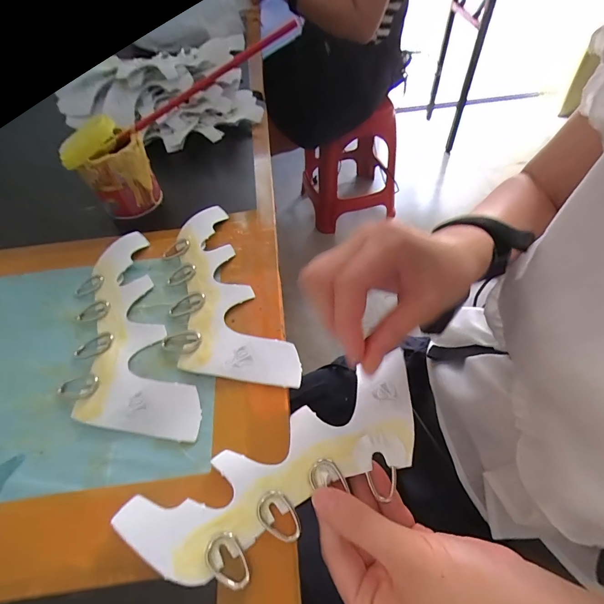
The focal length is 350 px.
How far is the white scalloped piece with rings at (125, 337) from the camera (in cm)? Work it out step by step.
Opposite edges: (140, 232), (124, 432)
Physical size ≈ 16.5 cm
Size in pixels = √((140 - 124)² + (432 - 232)²) = 201 px
Distance from the camera = focal length · physical size / size in pixels = 350 · 16.5 / 201 = 28.7 cm
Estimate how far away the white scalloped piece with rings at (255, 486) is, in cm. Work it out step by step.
Opposite edges: (122, 541), (407, 377)
Physical size ≈ 20.9 cm
Size in pixels = √((407 - 122)² + (541 - 377)²) = 329 px
Distance from the camera = focal length · physical size / size in pixels = 350 · 20.9 / 329 = 22.2 cm
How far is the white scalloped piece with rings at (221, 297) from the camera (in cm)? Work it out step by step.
Opposite edges: (218, 206), (218, 377)
Physical size ≈ 14.9 cm
Size in pixels = 377 - 206 = 171 px
Distance from the camera = focal length · physical size / size in pixels = 350 · 14.9 / 171 = 30.5 cm
